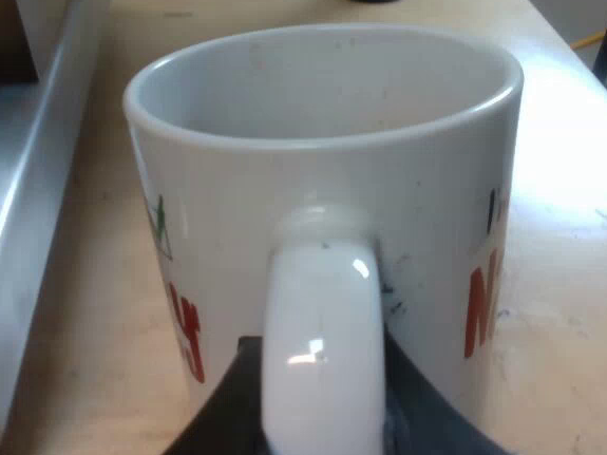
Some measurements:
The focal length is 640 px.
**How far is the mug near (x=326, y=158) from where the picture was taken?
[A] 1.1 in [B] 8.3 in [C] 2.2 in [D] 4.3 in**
D

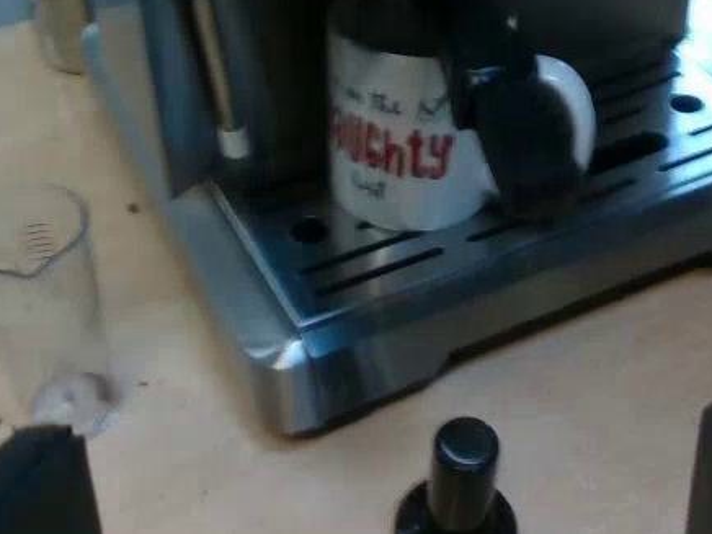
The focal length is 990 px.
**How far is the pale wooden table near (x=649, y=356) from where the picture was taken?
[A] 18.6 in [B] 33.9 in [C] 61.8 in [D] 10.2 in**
A

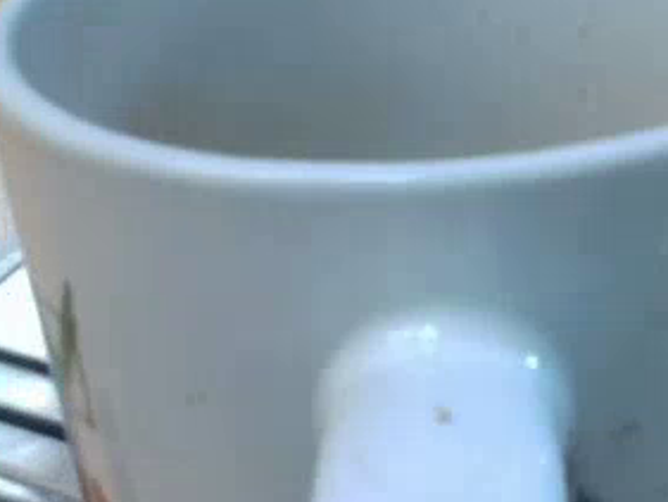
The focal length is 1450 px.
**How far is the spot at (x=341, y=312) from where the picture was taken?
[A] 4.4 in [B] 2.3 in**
A

